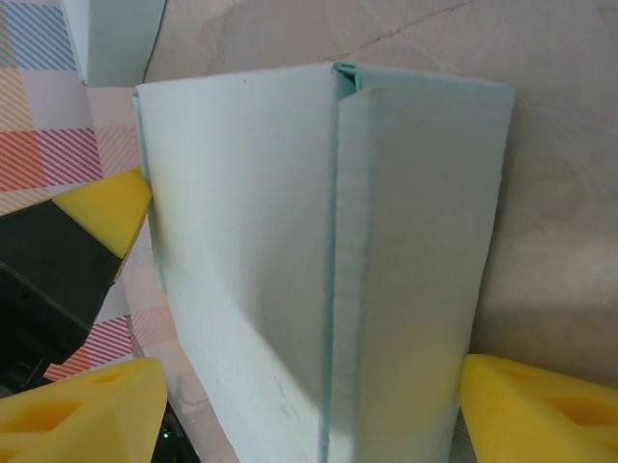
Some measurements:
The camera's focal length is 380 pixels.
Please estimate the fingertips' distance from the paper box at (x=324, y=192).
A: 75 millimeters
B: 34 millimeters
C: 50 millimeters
C
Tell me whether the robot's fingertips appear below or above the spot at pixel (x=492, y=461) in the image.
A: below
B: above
B
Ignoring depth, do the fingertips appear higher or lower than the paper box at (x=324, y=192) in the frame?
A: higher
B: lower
B
